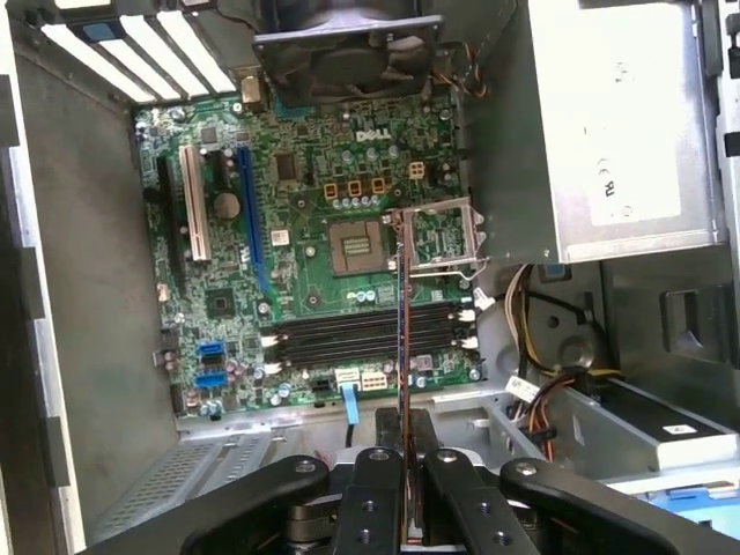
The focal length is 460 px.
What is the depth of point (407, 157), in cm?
34.8
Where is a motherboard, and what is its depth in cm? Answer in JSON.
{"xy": [275, 202], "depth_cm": 35.4}
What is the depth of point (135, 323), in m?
0.322
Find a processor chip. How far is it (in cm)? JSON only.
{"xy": [355, 242], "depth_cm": 35.4}
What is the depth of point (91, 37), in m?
0.227
